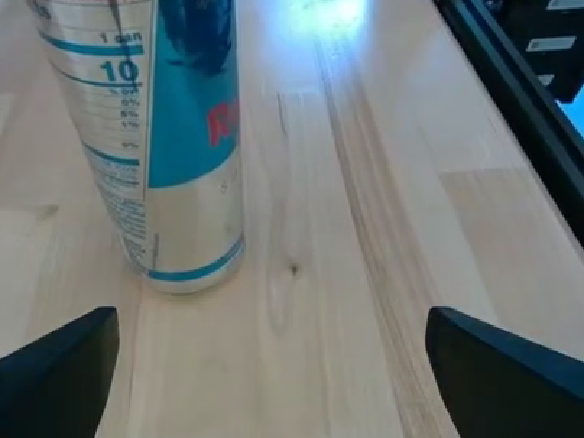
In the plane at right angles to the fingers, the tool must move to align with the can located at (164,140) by 2.8 cm to the left and 3.7 cm up.
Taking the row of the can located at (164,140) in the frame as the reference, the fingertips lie below it.
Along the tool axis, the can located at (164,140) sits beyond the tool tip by 4.1 cm.
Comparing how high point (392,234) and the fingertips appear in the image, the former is higher.
